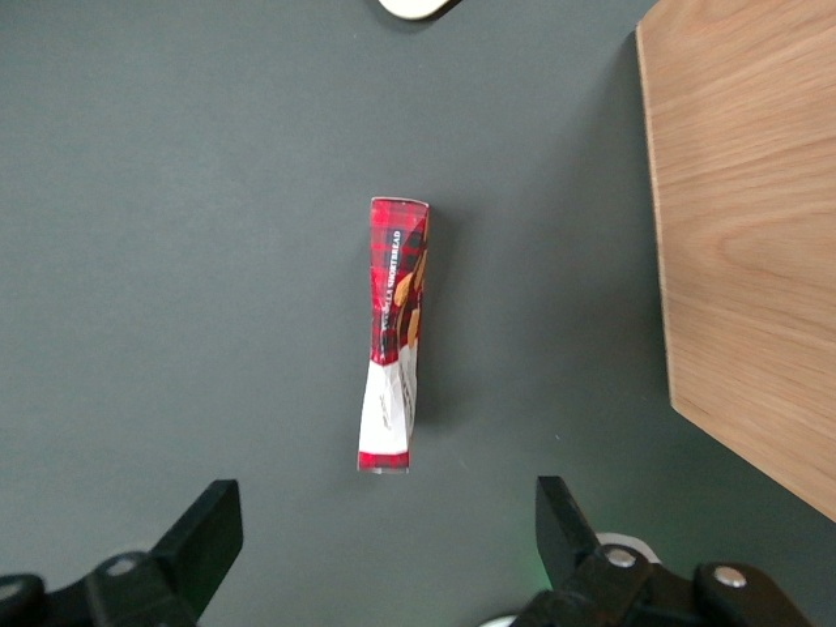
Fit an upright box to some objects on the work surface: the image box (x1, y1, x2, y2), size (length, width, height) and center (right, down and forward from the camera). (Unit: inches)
- red plaid snack packet: [358, 197, 430, 473], [8.1, 1.7, 4.5], [-0.7, 0.5, 16.7] in

